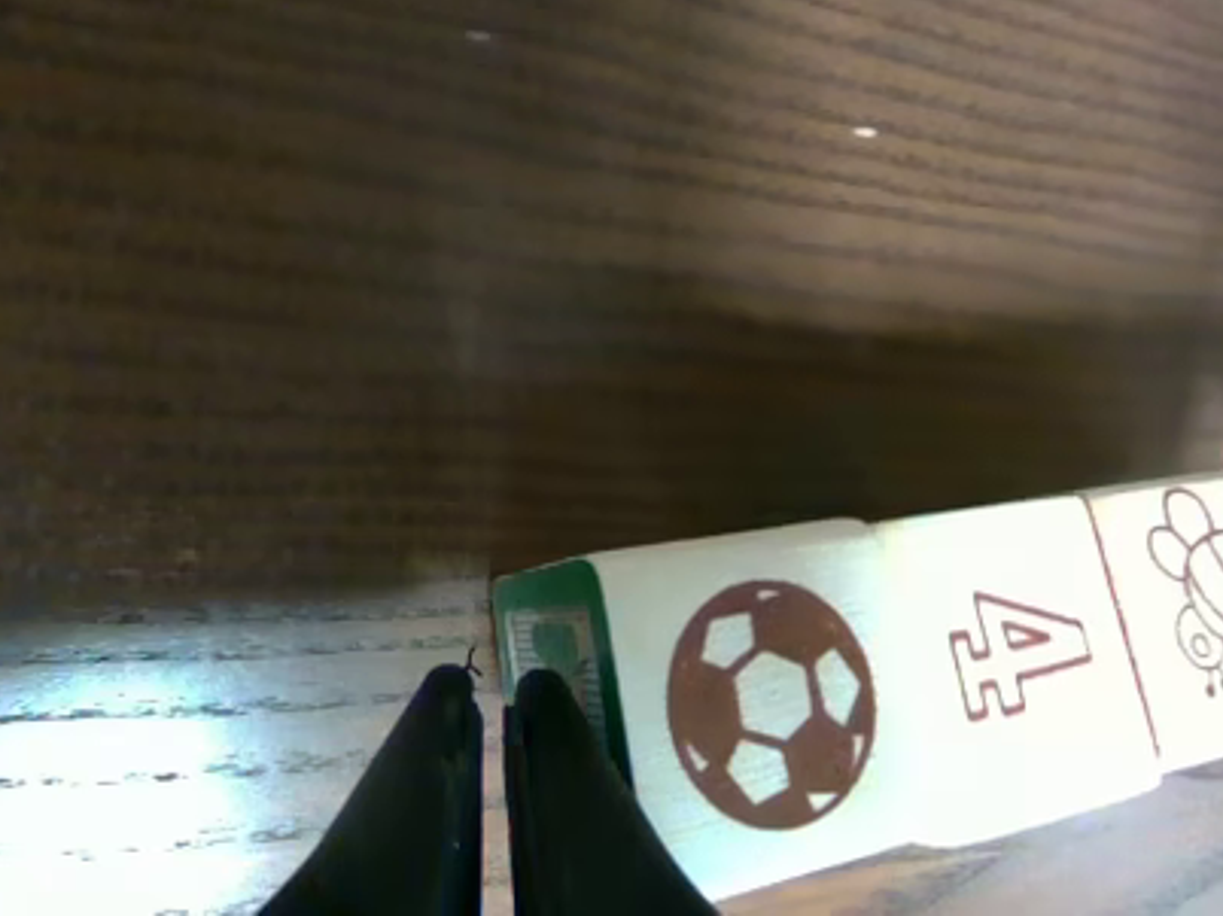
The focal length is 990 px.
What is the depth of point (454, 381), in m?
0.106
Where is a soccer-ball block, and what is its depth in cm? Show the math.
Position in the image: (771, 689)
Edges: (771, 582), (771, 826)
Apparent size = 826 − 582 = 244 px
True size ≈ 2.0 cm
Distance = focal length × true size / apparent size = 990 × 2.0 / 244 = 8.1 cm
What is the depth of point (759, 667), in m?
0.087
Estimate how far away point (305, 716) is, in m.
0.109
